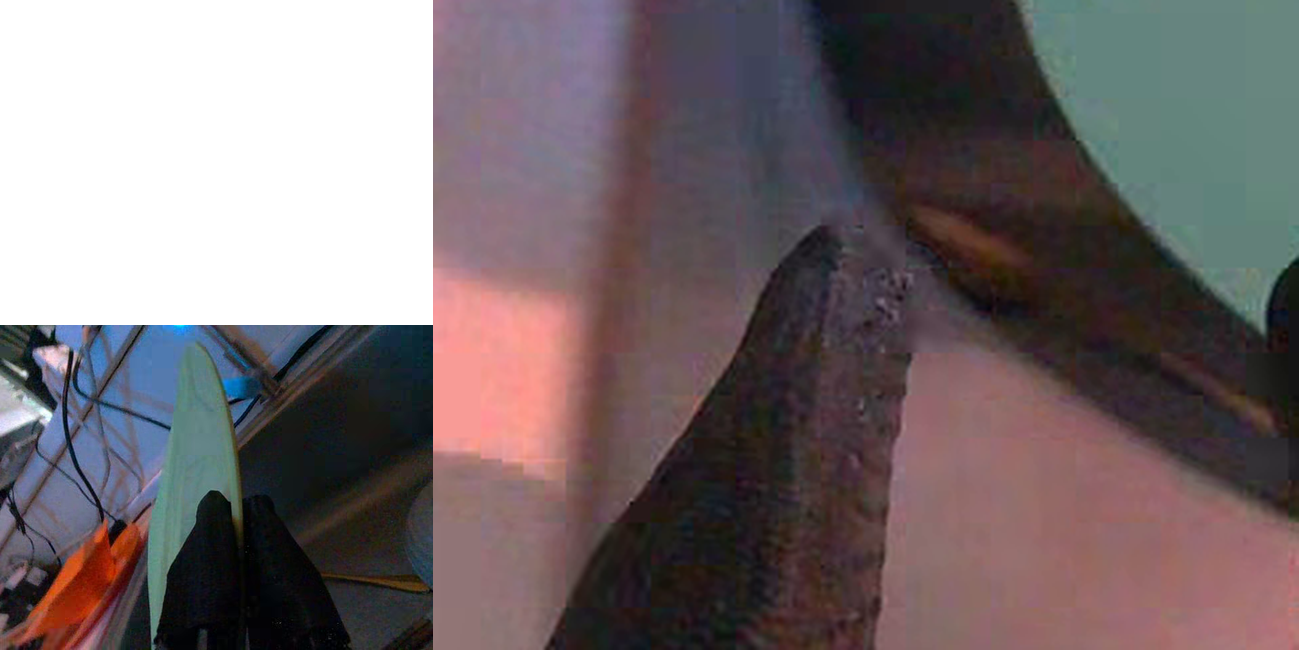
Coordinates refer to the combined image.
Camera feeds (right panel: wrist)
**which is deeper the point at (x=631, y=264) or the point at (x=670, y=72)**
The point at (x=670, y=72)

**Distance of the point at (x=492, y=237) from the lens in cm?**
About 15.2 centimetres

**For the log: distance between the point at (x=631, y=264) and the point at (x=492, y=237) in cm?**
About 1.9 centimetres

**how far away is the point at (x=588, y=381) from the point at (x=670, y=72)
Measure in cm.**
About 7.9 centimetres

